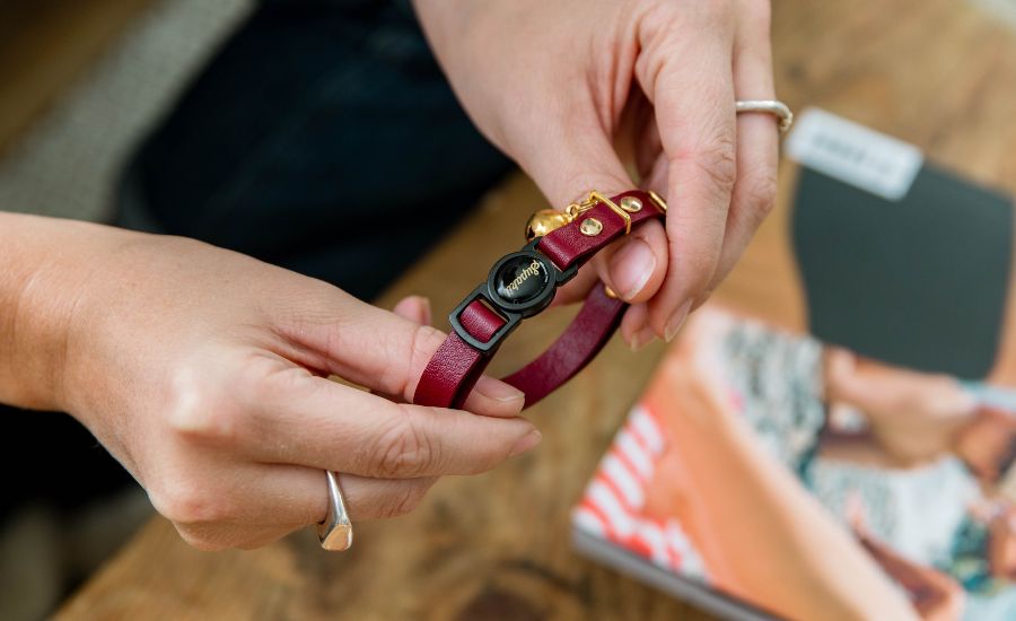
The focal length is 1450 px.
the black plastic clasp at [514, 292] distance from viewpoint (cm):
35.7
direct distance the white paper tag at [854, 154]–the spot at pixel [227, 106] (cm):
24.0
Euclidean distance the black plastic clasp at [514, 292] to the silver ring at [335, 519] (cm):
7.1
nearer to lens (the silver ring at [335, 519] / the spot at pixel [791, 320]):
silver ring at [335, 519]
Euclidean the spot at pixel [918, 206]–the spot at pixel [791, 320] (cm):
7.7
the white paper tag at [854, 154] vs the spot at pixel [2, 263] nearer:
spot at pixel [2, 263]
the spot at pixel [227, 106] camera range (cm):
56.3
